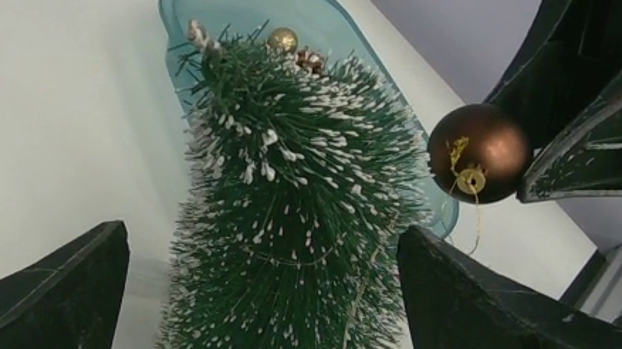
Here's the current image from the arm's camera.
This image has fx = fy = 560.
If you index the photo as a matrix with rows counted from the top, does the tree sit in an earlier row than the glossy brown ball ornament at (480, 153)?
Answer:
No
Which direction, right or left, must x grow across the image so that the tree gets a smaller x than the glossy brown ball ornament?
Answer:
Right
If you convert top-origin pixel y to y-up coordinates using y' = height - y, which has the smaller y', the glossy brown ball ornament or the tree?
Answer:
The tree
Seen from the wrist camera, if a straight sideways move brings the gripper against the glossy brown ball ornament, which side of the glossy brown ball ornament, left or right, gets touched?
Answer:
Left
